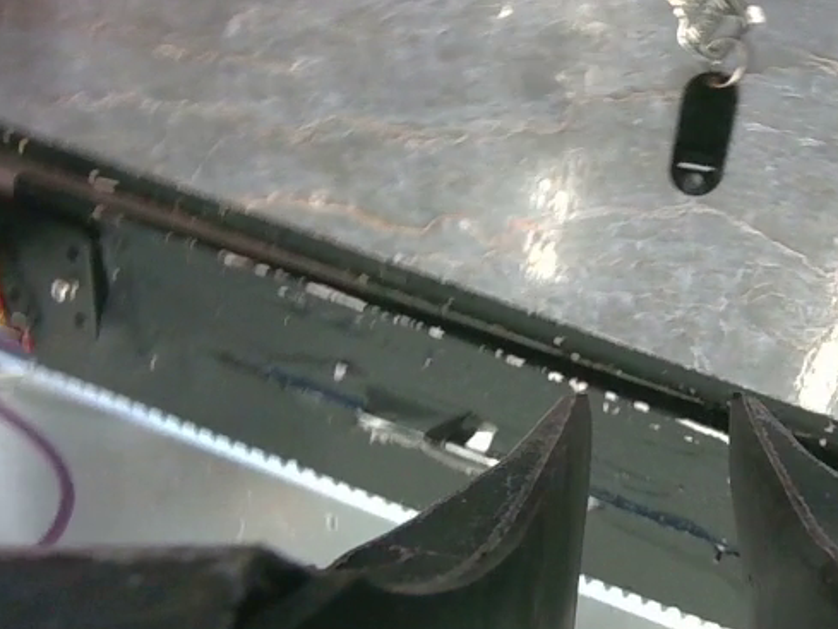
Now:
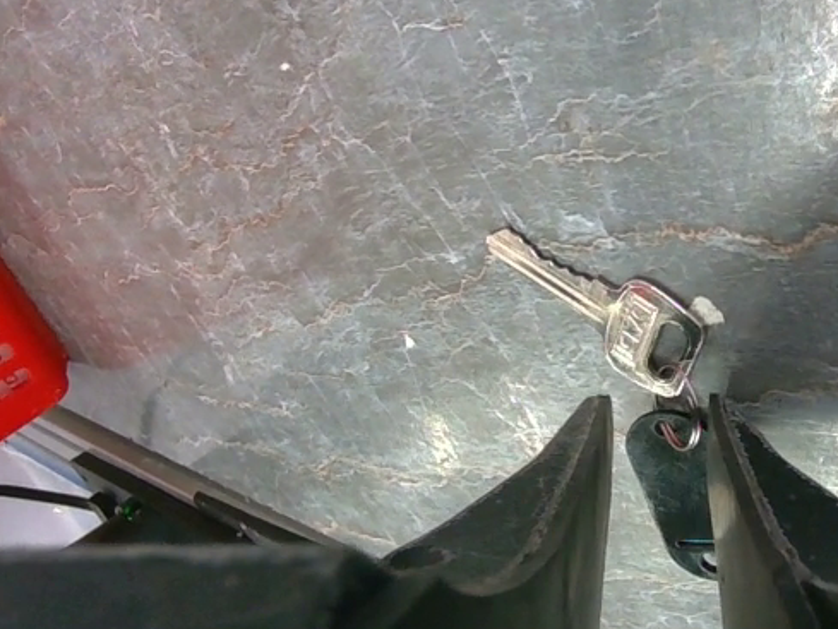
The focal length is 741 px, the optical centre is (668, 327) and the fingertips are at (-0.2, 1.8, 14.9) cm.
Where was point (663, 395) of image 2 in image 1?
[711, 63]
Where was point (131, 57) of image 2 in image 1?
out of view
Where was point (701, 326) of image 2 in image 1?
[749, 23]
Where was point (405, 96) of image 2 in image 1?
out of view
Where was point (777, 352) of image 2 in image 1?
[785, 43]
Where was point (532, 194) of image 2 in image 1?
out of view
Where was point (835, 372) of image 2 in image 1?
[811, 58]
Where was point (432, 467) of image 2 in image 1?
[458, 123]
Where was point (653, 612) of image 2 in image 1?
[614, 242]
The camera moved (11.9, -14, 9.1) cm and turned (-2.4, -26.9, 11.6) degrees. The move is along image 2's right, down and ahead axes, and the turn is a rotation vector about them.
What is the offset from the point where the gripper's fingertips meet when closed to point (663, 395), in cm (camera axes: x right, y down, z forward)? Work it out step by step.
Same point in image 1: (711, 63)
Lens distortion: small
Without the rotation = (711, 63) rotated by (2.4, 26.9, -11.6) degrees = (1030, -54)
Shift in y = -54 - 395 = -449 px
Pixels from centre = -54 - 327 = -381 px
Depth = (focal length * move down - pixels from centre * move ahead) / shift = (741 * (-14) - (-381) * 9.1) / (-449) = (-10374 - (-3467.1)) / (-449) = -6906.9 / (-449) = 15.4 cm
Right of the camera = (x - centre x) * depth / focal length = (663 - 668) * 15.4 / 741 = -0.1 cm
Down from the camera = (y - centre y) * depth / focal length = (395 - 327) * 15.4 / 741 = 1.4 cm
From the fingertips = (right, down, depth) - fingertips = (-0.1, 1.4, 15.4) - (-0.2, 1.8, 14.9) = (0.1, -0.4, 0.5) cm
Would the fingertips close on that exact spot? maybe
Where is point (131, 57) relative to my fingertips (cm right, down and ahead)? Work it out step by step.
Same point in image 1: out of view, so can't triangulate
Estimated depth ≈ 19.9 cm
Right of the camera ≈ -14.6 cm
Down from the camera ≈ -7.3 cm
From the fingertips = (right, down, depth) - fingertips = (-14.6, -7.3, 19.9) - (-0.2, 1.8, 14.9) = (-14.4, -9.1, 5.0) cm
Would the fingertips close on that exact spot? no
